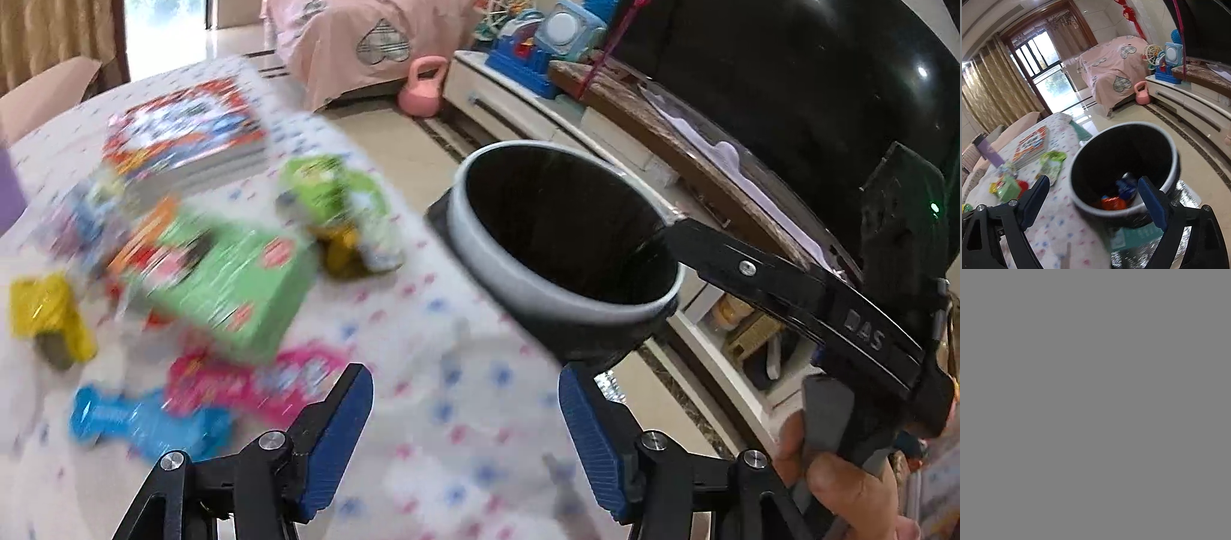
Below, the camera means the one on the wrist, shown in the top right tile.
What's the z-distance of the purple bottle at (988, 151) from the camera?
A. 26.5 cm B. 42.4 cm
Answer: B
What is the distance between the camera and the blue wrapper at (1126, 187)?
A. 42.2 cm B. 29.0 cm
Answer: B
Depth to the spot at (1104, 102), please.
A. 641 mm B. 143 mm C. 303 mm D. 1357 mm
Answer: D
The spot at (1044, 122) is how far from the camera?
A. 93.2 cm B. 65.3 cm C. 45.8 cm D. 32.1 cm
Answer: B
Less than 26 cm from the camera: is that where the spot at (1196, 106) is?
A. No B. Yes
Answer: A
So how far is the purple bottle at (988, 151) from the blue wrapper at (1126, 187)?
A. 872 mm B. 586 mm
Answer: B
